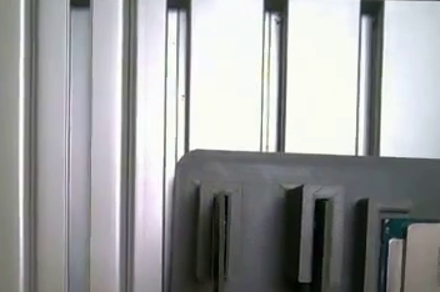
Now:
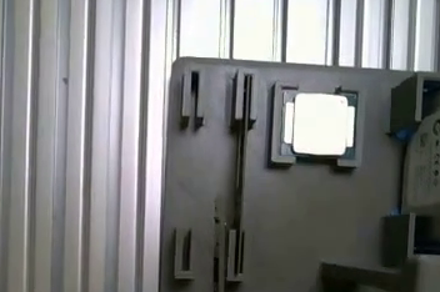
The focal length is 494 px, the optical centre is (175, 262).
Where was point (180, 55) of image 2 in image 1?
[192, 139]
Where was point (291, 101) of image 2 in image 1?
[399, 237]
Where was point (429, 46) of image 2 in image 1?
out of view
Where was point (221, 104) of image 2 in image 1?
[268, 229]
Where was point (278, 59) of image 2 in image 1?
[364, 144]
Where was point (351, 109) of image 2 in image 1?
out of view
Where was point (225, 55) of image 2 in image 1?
[271, 140]
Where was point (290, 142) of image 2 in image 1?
out of view
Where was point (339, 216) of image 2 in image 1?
out of view
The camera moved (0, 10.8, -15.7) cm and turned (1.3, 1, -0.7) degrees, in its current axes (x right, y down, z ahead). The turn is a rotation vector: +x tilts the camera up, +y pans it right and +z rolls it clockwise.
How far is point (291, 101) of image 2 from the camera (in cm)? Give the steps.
Match in image 1: (399, 237)
Lens distortion: small
With the camera's turn undone = (399, 237) rotated by (-1.3, -1, 0.7) degrees = (389, 251)
Disparity in y = 251 - 101 = 150 px
Pixels from centre = 251 - 262 = -11 px
Depth = (focal length * move down - pixels from centre * move ahead) / disparity = (494 * 10.8 - (-11) * (-15.7)) / 150 = (5335.2 - 172.7) / 150 = 5162.5 / 150 = 34.4 cm
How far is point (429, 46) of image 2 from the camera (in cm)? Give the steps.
Match in image 1: out of view, so can't triangulate
Depth by eye: about 36.5 cm
